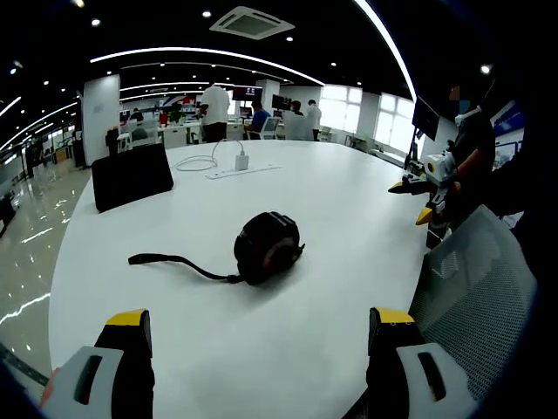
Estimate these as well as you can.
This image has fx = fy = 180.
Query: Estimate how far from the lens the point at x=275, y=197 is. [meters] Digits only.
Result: 0.468
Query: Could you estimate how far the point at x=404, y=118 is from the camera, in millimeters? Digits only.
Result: 3551
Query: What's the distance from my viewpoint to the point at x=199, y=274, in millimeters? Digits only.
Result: 242
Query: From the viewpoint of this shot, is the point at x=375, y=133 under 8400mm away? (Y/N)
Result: Y
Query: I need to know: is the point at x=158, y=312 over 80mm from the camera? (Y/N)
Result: Y
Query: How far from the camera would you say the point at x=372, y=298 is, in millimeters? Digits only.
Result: 228
